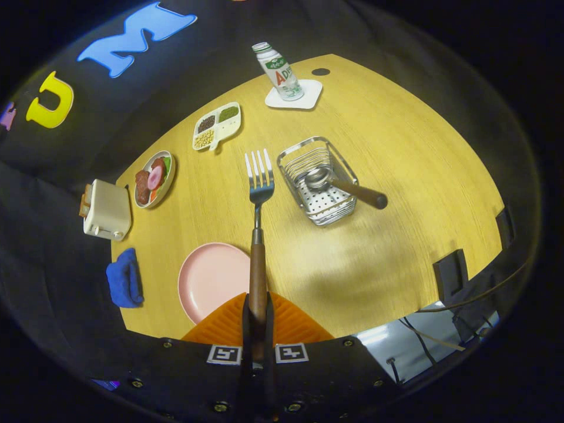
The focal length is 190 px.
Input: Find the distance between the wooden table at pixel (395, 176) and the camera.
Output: Roughly 28 cm.
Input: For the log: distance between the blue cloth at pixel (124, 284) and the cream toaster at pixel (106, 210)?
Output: Somewhere around 28 cm.
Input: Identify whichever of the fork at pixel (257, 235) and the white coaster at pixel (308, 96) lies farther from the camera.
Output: The white coaster is farther.
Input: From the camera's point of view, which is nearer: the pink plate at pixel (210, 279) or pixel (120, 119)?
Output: The pink plate at pixel (210, 279), I think.
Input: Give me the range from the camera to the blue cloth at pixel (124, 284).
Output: It's 38 cm away.
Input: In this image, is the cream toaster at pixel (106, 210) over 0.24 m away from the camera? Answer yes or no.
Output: yes
